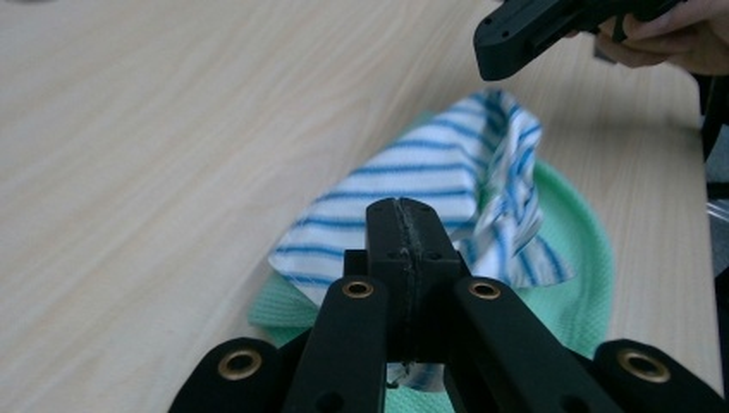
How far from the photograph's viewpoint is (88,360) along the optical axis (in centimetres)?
15.3

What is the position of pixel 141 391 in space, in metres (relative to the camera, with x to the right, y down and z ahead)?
(-0.090, 0.074, 0.149)

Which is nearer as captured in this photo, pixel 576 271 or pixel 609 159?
pixel 576 271

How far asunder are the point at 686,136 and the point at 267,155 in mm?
321

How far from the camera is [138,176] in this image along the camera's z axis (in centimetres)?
20.5

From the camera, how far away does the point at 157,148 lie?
0.713ft

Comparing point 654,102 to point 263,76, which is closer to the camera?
point 263,76

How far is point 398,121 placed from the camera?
0.845 ft

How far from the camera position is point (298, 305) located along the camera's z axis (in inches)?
6.69

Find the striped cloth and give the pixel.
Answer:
(430,184)

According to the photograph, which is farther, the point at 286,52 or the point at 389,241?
the point at 286,52

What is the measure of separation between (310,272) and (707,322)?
217 millimetres

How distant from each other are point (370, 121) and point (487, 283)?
0.644ft

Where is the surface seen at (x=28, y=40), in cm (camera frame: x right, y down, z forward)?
(-23.2, -11.5, 25.6)

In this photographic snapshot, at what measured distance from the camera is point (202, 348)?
6.34 inches

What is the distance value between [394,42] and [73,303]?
0.917ft

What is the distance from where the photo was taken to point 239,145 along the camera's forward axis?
227 mm

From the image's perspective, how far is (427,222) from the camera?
3.64 inches
